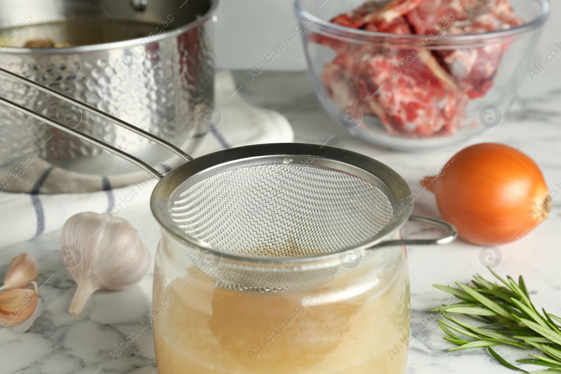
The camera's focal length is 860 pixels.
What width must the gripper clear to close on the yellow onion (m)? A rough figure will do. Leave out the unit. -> 0.06
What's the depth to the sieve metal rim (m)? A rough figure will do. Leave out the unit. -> 0.45
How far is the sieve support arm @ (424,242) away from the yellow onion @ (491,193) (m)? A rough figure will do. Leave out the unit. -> 0.16
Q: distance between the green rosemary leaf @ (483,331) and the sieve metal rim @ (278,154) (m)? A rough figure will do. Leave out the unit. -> 0.14
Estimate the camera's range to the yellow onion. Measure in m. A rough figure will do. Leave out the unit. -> 0.52
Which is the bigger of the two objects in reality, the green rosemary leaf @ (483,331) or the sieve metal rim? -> sieve metal rim
